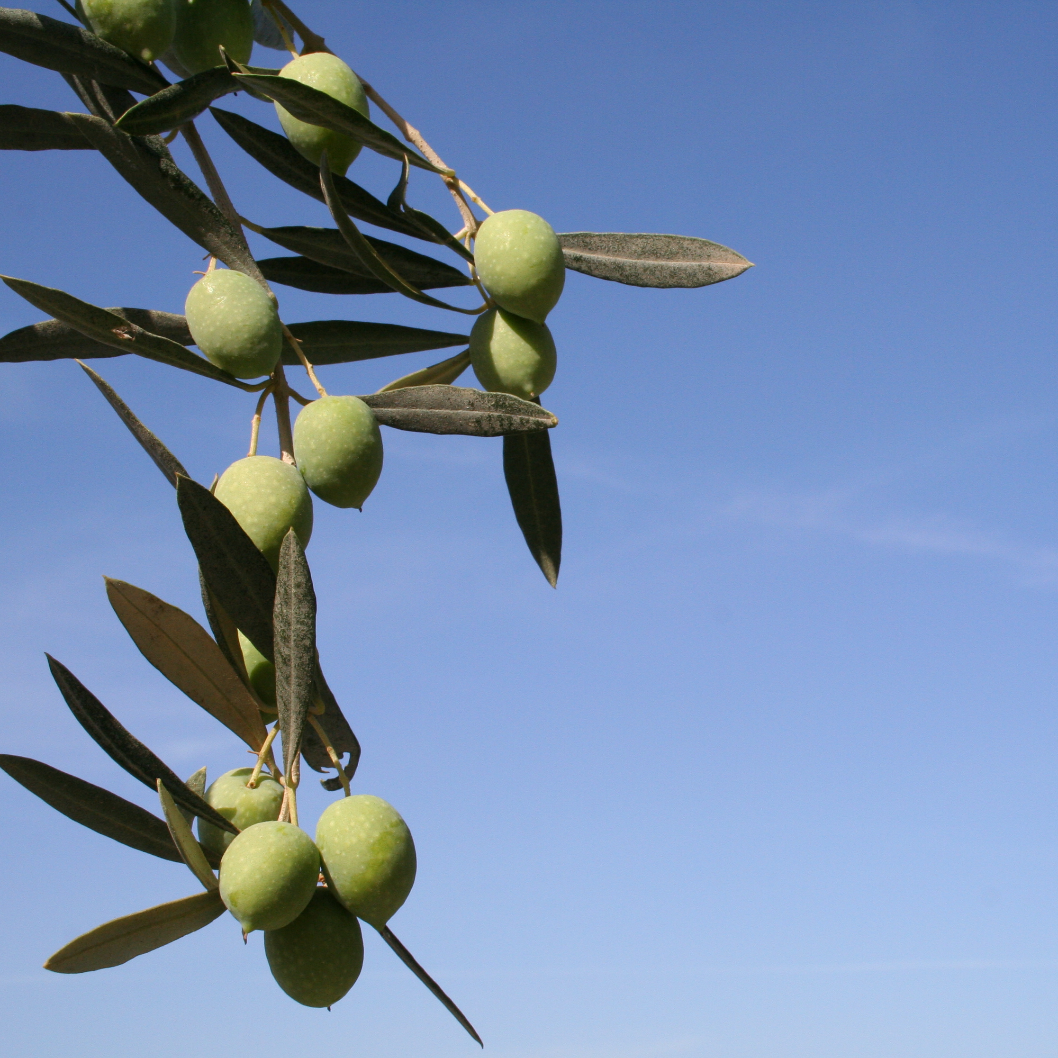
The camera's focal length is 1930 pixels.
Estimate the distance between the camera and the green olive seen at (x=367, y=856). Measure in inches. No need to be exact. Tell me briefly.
13 inches from the camera.
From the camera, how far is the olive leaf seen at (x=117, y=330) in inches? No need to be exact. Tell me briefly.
15 inches from the camera.
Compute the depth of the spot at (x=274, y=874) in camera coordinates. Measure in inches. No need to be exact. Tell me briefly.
Its depth is about 13 inches.
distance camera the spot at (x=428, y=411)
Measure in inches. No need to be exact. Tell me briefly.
I'd say 15 inches.
